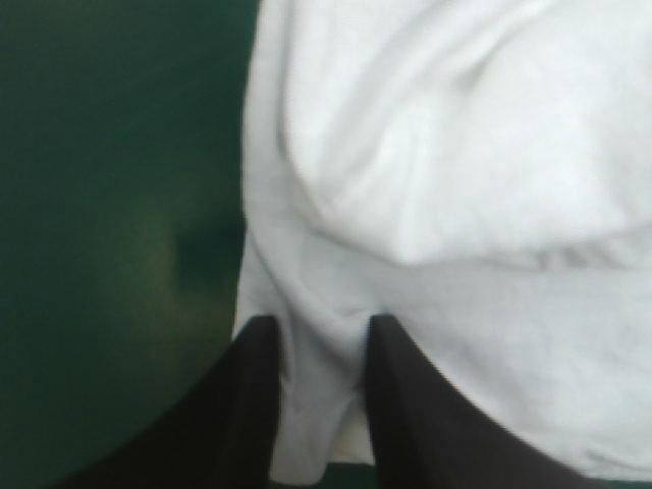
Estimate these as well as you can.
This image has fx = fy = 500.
From the camera, how far is pixel (616,375), in centimeters? Reply in plain English.
=> Pixel (616,375) has a depth from the camera of 12.3 centimetres.
What depth does the camera see the T-shirt at (458,153) at, in centimeters? Reply in plain English.
=> The T-shirt at (458,153) is at a depth of 11.8 centimetres.
Find the depth of pixel (240,192). (Unit: centimeters) Reply in plain English.
=> The camera is separated from pixel (240,192) by 11.6 centimetres.
Guess how far pixel (542,245) is from the lens. (Unit: centimeters) Reply in plain English.
=> The distance between the lens and pixel (542,245) is 11.9 centimetres.
Is pixel (200,419) nearer than 5 centimetres to the camera or not? Answer yes or no.
=> No.
Looking at this photo, what's the depth of pixel (457,209), in centimeters? Reply in plain English.
=> The z-distance from the camera to pixel (457,209) is 11.8 centimetres.
What is the distance between the camera and pixel (614,189), in centimeters? Reply in plain English.
=> From the viewpoint of this photo, pixel (614,189) is 11.8 centimetres away.
